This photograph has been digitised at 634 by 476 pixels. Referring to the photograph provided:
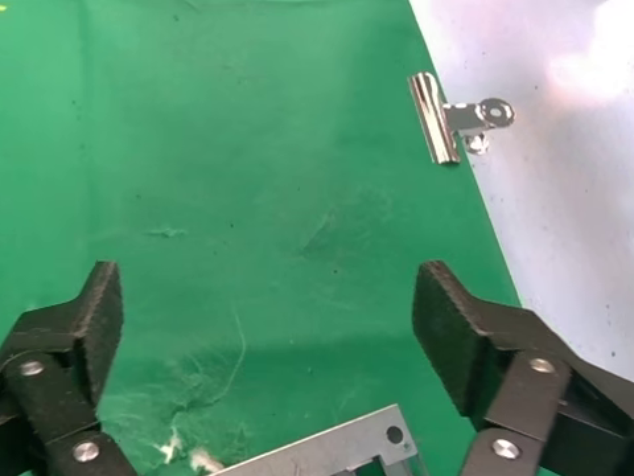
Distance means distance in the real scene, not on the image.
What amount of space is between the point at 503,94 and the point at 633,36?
21.2 cm

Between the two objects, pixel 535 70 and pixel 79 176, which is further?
pixel 535 70

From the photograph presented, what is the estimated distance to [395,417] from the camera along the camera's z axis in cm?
28.6

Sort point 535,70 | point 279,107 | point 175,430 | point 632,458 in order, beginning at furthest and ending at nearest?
point 535,70 > point 279,107 > point 175,430 > point 632,458

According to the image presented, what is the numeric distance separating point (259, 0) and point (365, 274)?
0.726ft

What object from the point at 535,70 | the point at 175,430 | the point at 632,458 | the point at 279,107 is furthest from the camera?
the point at 535,70

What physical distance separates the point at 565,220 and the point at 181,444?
1.310 feet

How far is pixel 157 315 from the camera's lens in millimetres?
297

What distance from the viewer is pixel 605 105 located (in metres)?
0.63

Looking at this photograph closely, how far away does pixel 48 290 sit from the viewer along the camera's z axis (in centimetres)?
28.6

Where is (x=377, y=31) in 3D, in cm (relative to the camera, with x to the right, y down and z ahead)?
(4.2, -15.2, 43.7)

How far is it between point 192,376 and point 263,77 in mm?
208

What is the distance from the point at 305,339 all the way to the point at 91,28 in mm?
250

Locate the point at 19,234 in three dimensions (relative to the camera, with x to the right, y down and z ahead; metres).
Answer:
(-0.162, -0.002, 0.295)

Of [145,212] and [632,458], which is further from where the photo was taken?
[145,212]

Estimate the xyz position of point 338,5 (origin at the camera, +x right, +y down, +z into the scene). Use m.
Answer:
(0.014, -0.173, 0.441)

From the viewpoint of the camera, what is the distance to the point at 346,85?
15.96 inches

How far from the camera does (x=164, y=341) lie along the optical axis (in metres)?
0.29

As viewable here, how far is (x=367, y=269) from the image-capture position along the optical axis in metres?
0.34

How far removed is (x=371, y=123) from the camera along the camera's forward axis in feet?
1.30

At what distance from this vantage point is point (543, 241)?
20.25 inches

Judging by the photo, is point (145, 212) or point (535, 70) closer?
point (145, 212)

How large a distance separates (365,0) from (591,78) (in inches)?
12.21
